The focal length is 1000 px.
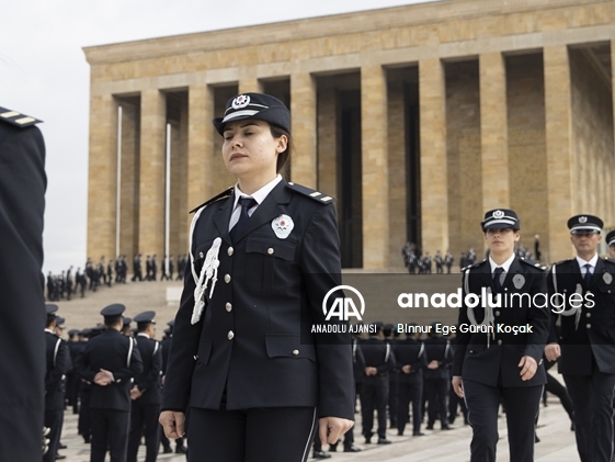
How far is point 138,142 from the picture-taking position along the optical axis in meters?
50.8

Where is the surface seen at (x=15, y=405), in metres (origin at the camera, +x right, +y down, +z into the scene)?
(-0.71, 0.43, 2.40)

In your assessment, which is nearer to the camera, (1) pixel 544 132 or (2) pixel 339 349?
(2) pixel 339 349

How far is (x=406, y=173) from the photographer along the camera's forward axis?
47463 millimetres

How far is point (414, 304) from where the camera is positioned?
61.3 feet

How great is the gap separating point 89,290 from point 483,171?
1693 centimetres

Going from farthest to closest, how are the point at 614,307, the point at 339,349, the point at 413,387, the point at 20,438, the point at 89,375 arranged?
the point at 413,387 → the point at 89,375 → the point at 614,307 → the point at 339,349 → the point at 20,438

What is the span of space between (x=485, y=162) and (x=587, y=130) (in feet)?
23.8

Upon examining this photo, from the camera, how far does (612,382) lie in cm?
866

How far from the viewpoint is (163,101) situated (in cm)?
4827

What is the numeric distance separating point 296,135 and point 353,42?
4.82 m

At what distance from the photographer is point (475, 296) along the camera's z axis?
701 centimetres

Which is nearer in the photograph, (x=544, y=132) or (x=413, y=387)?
(x=413, y=387)

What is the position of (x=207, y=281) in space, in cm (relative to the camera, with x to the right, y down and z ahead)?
(-41, 20, 404)

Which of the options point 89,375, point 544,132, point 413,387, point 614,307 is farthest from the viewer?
point 544,132

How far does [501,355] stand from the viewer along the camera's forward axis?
681 centimetres

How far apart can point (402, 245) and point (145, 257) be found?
11958mm

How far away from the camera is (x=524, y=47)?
4114cm

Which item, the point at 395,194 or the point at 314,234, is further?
the point at 395,194

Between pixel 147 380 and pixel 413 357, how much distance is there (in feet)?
21.0

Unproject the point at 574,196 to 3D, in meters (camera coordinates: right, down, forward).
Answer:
(10.79, -1.40, 41.55)

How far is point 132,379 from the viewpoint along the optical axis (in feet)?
37.4

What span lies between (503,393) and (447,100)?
40554 mm
